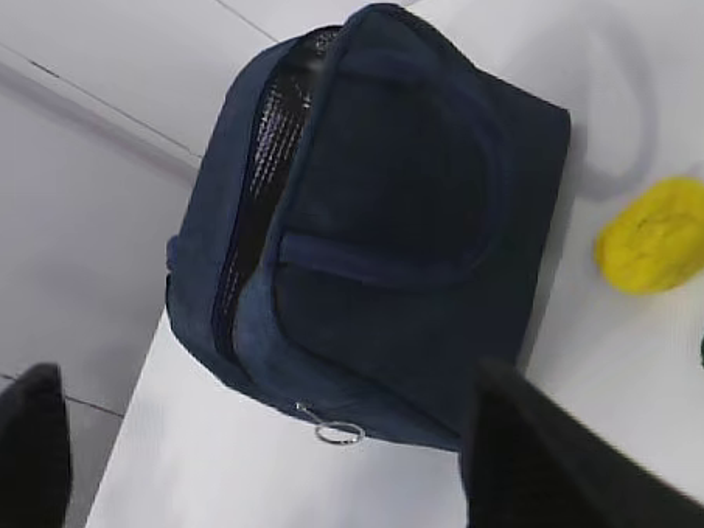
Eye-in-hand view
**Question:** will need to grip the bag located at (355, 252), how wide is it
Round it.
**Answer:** About 9in.

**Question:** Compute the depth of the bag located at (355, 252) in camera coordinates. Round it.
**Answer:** About 15in.

